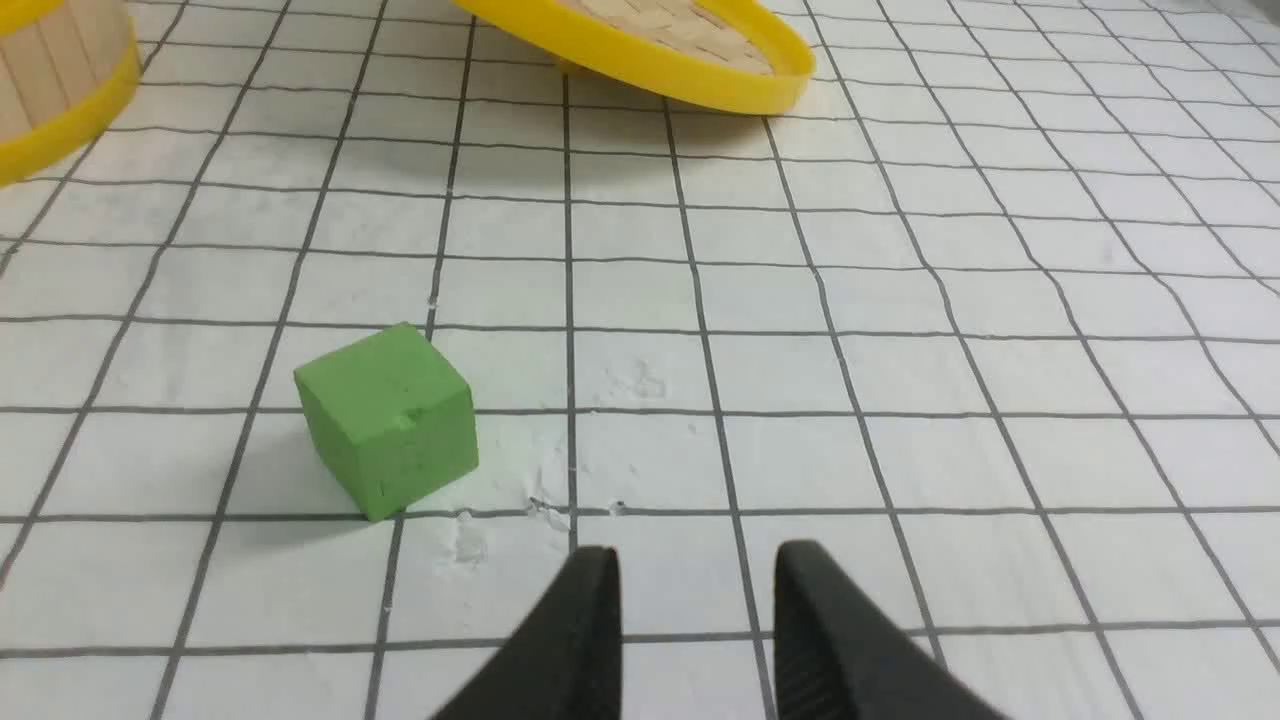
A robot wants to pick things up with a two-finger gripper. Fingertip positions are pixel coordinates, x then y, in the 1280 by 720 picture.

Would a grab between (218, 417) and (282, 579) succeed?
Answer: No

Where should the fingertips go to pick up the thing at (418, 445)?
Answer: [[299, 493], [478, 400]]

